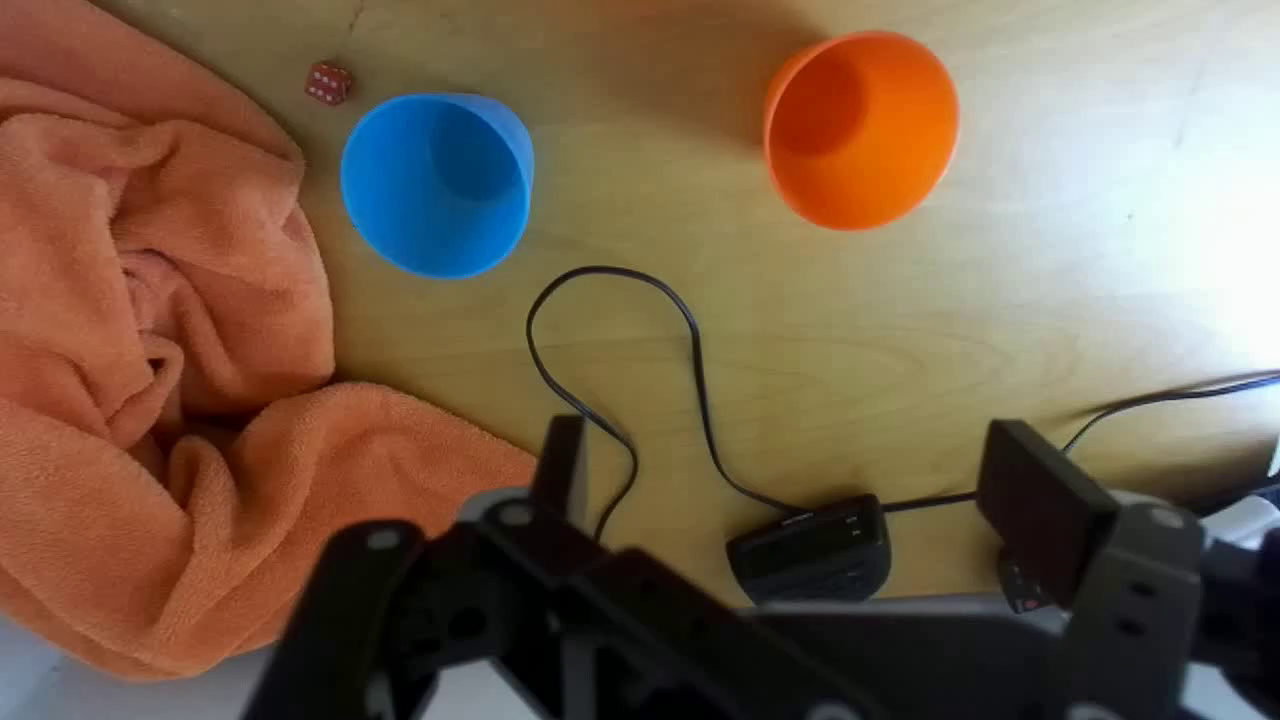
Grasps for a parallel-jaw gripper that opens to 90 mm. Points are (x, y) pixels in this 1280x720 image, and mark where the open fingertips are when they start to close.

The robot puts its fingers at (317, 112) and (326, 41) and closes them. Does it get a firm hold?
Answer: Yes

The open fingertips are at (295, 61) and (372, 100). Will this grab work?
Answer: No

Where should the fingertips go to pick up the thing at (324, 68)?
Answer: [[305, 124], [355, 28]]

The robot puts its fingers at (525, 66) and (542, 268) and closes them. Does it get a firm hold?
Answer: No

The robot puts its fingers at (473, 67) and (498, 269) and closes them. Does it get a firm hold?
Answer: Yes

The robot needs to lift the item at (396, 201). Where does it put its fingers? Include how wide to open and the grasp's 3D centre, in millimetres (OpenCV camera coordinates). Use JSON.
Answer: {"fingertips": [[372, 93], [523, 250]], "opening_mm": 90, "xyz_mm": [-85, -83, 324]}

